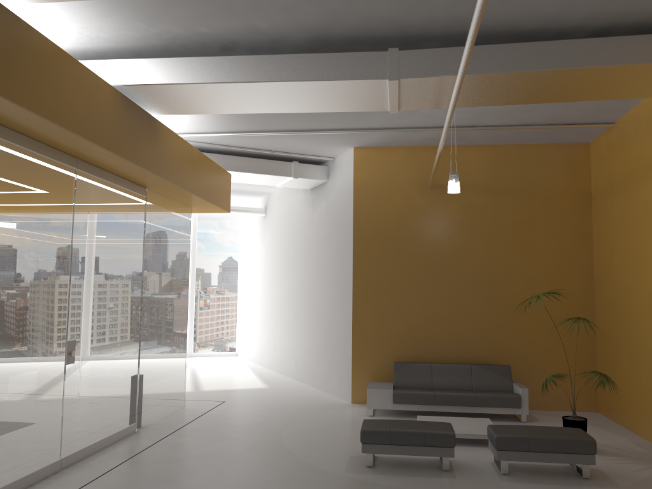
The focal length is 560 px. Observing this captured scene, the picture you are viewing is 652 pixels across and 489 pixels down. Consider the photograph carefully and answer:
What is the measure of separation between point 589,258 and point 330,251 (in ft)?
14.9

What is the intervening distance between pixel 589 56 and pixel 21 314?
5916 millimetres

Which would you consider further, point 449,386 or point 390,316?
point 390,316

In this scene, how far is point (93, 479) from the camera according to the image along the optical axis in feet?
18.3

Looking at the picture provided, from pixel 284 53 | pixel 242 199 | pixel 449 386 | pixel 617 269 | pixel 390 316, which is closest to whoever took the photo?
pixel 284 53

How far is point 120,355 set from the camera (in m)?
7.09

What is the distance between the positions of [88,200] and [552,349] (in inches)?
294

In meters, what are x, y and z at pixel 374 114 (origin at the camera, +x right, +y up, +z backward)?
(0.71, 1.91, -8.32)

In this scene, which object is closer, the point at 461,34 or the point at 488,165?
the point at 461,34

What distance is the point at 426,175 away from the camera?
9926 mm

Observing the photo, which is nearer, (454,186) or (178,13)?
(178,13)

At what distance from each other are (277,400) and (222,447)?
3117mm

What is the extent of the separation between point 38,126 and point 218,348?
12.7 meters

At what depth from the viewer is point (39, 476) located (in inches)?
216

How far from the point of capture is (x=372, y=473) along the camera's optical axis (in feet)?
19.3

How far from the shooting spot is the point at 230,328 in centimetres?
1713

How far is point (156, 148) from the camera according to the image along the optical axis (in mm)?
6980

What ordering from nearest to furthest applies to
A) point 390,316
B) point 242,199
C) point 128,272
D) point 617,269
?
point 128,272
point 617,269
point 390,316
point 242,199

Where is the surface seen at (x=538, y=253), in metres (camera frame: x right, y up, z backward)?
(3.61, -0.15, -9.57)

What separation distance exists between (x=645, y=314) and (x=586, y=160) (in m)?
3.18

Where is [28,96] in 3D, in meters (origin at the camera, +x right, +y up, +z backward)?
(-2.40, 1.20, -4.56)

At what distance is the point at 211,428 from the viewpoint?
7.74 metres

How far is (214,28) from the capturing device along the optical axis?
5703mm
